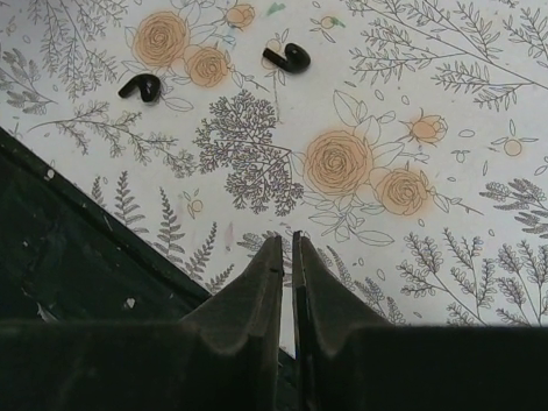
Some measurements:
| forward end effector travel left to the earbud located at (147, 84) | 16 cm |
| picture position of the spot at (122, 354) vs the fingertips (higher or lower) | lower |
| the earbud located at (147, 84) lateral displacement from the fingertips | left by 9 cm |
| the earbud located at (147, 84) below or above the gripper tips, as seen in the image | above |
